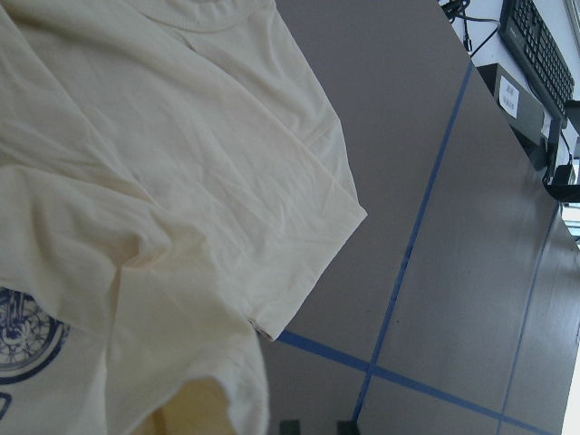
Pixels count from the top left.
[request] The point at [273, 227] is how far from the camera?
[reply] Roughly 12.6 in.
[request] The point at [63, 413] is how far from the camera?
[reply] Roughly 9.1 in.
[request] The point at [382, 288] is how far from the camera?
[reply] Roughly 17.0 in.
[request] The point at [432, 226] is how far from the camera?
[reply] Roughly 19.4 in.
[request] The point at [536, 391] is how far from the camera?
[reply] Roughly 31.5 in.
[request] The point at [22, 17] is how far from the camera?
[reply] Roughly 8.2 in.
